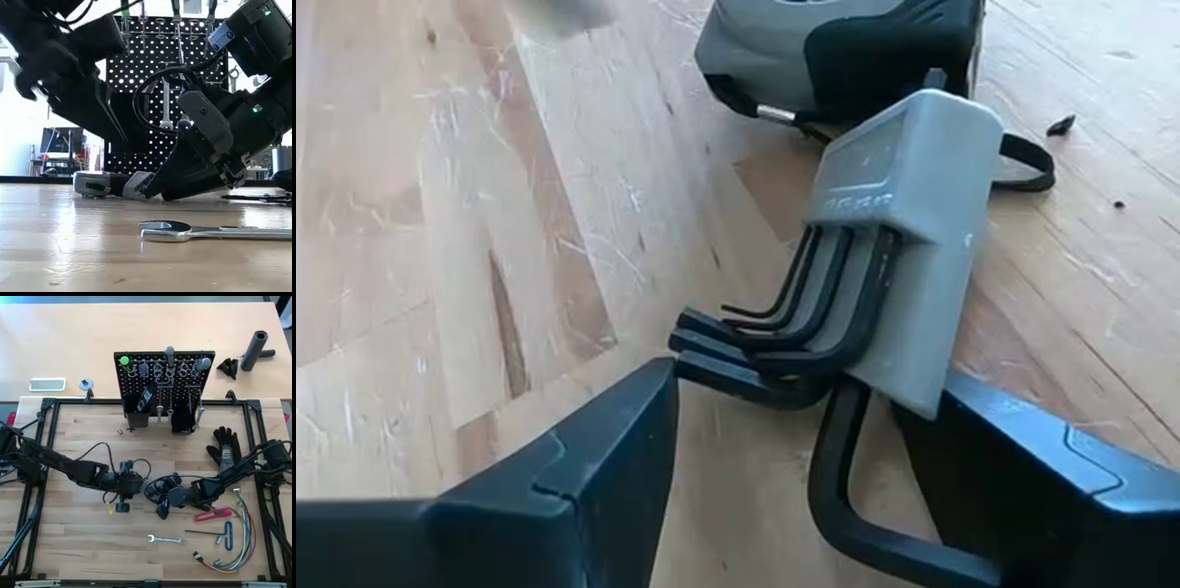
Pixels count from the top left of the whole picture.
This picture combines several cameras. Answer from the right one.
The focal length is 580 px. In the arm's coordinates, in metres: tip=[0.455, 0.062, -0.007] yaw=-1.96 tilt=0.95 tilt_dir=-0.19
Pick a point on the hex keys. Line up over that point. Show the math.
Hex keys: at (874, 297)
Going straight down, the gripper lands at: (794, 377)
Error right in the image ≈ 0.017 m
Error up in the image ≈ 0.003 m
Image right, in the arm's axes = (cos(yaw), sin(yaw)) = (cos(-1.96), sin(-1.96)) = (-0.379, -0.925)
Image up, in the arm's axes = (-sin(yaw), cos(yaw)) = (0.925, -0.379)
Move = error right × image right + error up × image up = 0.017 × (-0.379, -0.925) + 0.003 × (0.925, -0.379) = (-0.004, -0.017) m
Goal = tip + move = (0.455, 0.062) + (-0.004, -0.017) = (0.451, 0.045) m
Length of the move = √((-0.004)² + (-0.017)²) = 0.017 m
Lined up to begin with (within 0.02 m)? 0.017 < 0.02, so yes
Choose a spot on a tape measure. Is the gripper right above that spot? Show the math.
Tape measure: at (845, 21)
Going straight down, the gripper lands at: (794, 377)
Error right in the image ≈ 0.018 m
Error up in the image ≈ 0.058 m
Image right, in the arm's axes = (cos(yaw), sin(yaw)) = (cos(-1.96), sin(-1.96)) = (-0.379, -0.925)
Image up, in the arm's axes = (-sin(yaw), cos(yaw)) = (0.925, -0.379)
Move = error right × image right + error up × image up = 0.018 × (-0.379, -0.925) + 0.058 × (0.925, -0.379) = (0.047, -0.039) m
Goal = tip + move = (0.455, 0.062) + (0.047, -0.039) = (0.502, 0.023) m
Length of the move = √(0.047² + (-0.039)²) = 0.061 m
Lined up (within 0.02 m)? 0.061 ≥ 0.02, so no
